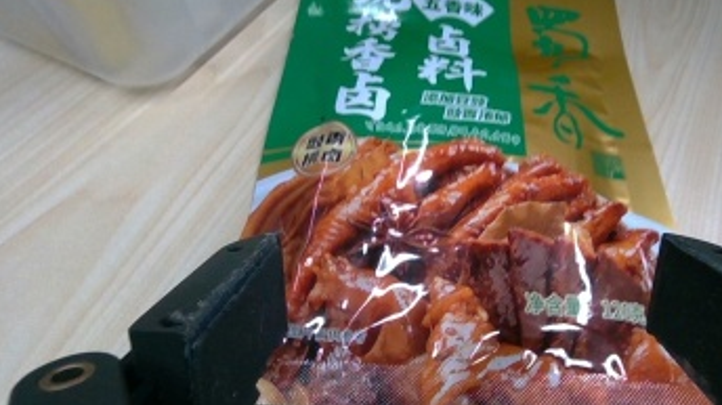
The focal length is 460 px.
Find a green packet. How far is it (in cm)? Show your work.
Pixel: (460, 196)
Edges: (255, 204), (666, 204)
Apparent size = 666 - 255 = 411 px
True size ~ 15.7 cm
Distance = focal length * true size / apparent size = 460 * 15.7 / 411 = 17.6 cm
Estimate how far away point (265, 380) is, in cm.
13.0
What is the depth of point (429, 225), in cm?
15.8
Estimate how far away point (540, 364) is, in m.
0.138
